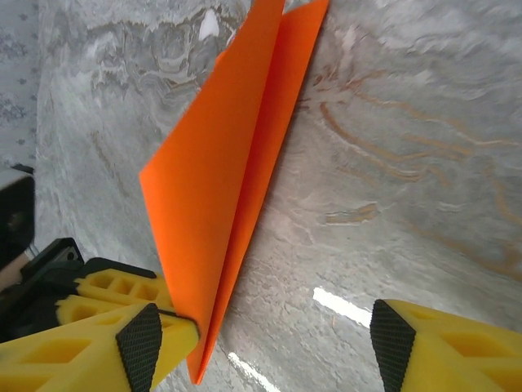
1. Is the paper plane near (221, 180) located on the left relative to the gripper in this image? (Y/N)
Y
2. In the direction the gripper is pointing, how far off is the paper plane near (221, 180)?
~5.3cm
3. Teleop question: on the wrist feed, do I drive up or down to aim at the paper plane near (221, 180)?
Up
